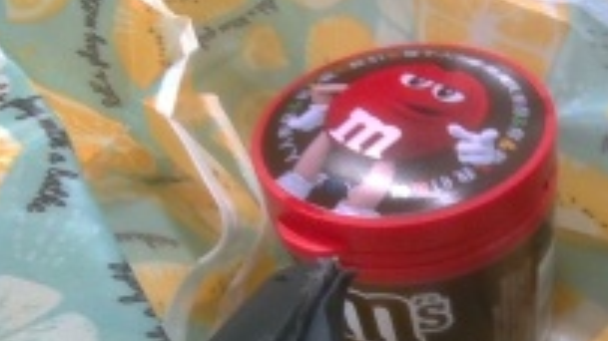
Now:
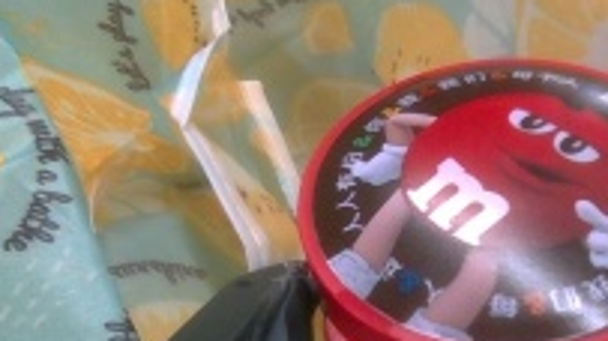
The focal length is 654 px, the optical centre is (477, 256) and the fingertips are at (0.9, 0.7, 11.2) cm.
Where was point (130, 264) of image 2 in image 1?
[119, 234]
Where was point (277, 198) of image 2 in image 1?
[239, 181]
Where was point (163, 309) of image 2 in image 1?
[149, 266]
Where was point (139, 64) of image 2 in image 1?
[111, 84]
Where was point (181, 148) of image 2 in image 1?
[153, 147]
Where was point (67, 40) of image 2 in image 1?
[52, 64]
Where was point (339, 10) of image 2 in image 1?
[272, 32]
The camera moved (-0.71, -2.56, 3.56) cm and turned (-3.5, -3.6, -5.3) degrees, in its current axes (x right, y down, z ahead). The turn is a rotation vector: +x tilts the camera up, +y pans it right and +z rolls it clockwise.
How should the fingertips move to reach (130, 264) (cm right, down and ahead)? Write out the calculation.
In image 1: (119, 234)
Lens distortion: small
Without the rotation = (119, 234) rotated by (3.5, 3.6, 5.3) degrees = (174, 165)
Disparity in y = 165 − 264 = -99 px
Pixels from centre = 165 − 256 = -91 px
Depth = (focal length × move down − pixels from centre × move ahead) / disparity = (654 × (-2.56) − (-91) × 3.56) / (-99) = (-1674.24 − (-323.96)) / (-99) = -1350.28 / (-99) = 13.6 cm
Right of the camera = (x − centre x) × depth / focal length = (130 − 477) × 13.6 / 654 = -7.2 cm
Down from the camera = (y − centre y) × depth / focal length = (264 − 256) × 13.6 / 654 = 0.2 cm
Offset = (right, down, depth) − fingertips = (-7.2, 0.2, 13.6) − (0.9, 0.7, 11.2) = (-8.1, -0.5, 2.4) cm
Between the fingers? no
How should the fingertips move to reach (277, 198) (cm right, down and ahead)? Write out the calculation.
In image 1: (239, 181)
Lens distortion: small
Without the rotation = (239, 181) rotated by (3.5, 3.6, 5.3) degrees = (292, 123)
Disparity in y = 123 − 198 = -75 px
Pixels from centre = 123 − 256 = -133 px
Depth = (focal length × move down − pixels from centre × move ahead) / disparity = (654 × (-2.56) − (-133) × 3.56) / (-75) = (-1674.24 − (-473.48)) / (-75) = -1200.76 / (-75) = 16.0 cm
Right of the camera = (x − centre x) × depth / focal length = (277 − 477) × 16.0 / 654 = -4.9 cm
Down from the camera = (y − centre y) × depth / focal length = (198 − 256) × 16.0 / 654 = -1.4 cm
Offset = (right, down, depth) − fingertips = (-4.9, -1.4, 16.0) − (0.9, 0.7, 11.2) = (-5.8, -2.1, 4.8) cm
Between the fingers? no
